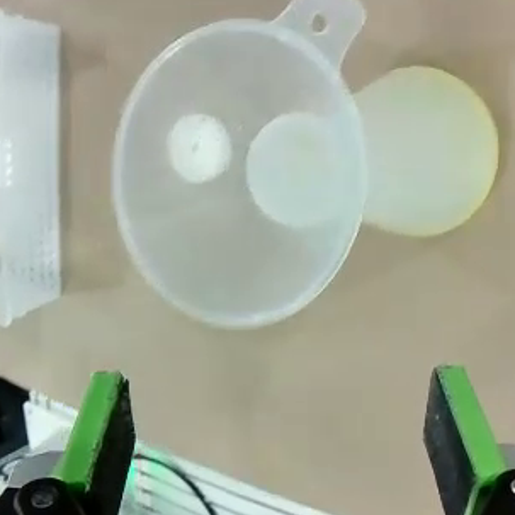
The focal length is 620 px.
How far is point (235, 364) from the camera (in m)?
0.492
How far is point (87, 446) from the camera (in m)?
0.120
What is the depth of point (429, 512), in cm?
41.9
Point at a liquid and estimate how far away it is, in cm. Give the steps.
Position in the image: (442, 153)
Opposite edges: (422, 67), (436, 235)
Size in the image = sqrt((436 - 422)**2 + (235 - 67)**2) = 169 px
Real size ~ 10.4 cm
Distance from the camera = focal length * real size / size in the image = 620 * 10.4 / 169 = 38.2 cm
